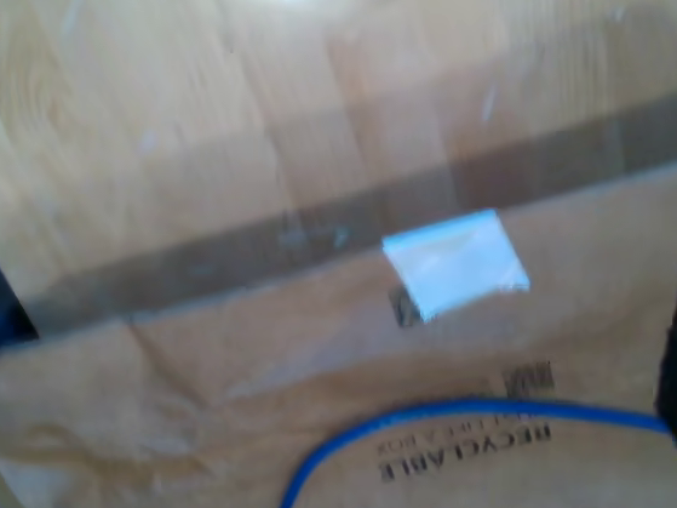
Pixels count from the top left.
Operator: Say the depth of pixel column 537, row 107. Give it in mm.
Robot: About 379 mm.
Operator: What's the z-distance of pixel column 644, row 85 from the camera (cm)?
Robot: 37.3 cm, roughly.
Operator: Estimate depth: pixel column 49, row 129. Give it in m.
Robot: I'd say 0.395 m.
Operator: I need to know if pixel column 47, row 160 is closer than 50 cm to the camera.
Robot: Yes.
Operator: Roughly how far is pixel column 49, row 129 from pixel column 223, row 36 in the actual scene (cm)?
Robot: Straight line: 10.8 cm.
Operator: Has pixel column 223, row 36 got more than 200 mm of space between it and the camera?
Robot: Yes.
